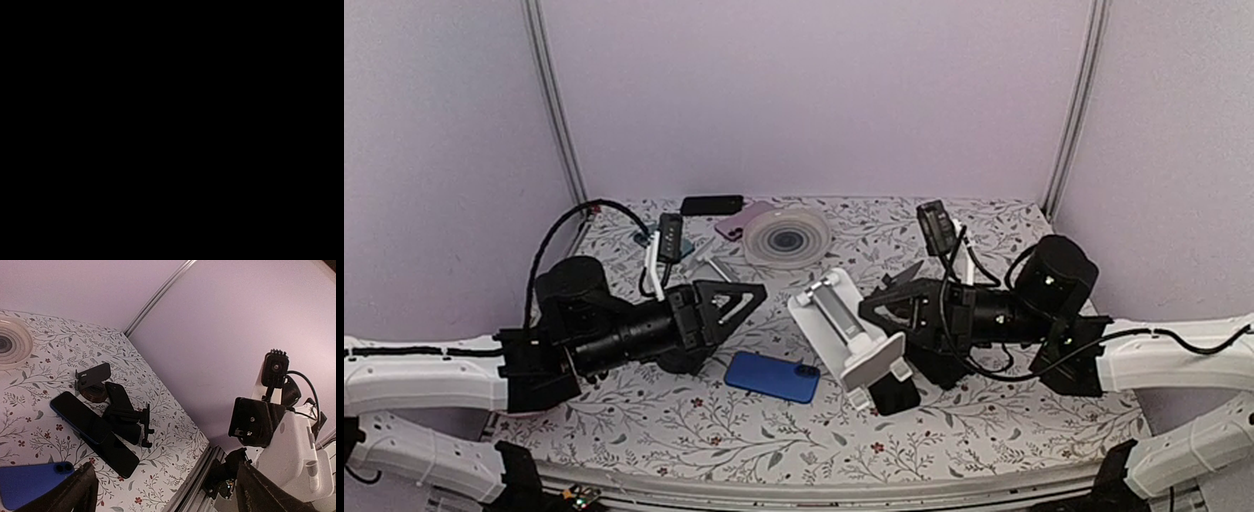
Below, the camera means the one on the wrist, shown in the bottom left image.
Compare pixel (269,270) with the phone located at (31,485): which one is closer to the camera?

The phone located at (31,485) is nearer the lens.

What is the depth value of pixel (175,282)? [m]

Close to 0.798 m.

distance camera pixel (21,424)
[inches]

Depth: 10.1 in.

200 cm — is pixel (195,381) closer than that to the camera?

Yes

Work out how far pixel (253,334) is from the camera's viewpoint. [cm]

Close to 66.1 cm.

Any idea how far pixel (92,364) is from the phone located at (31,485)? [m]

It comes to 0.410 m.

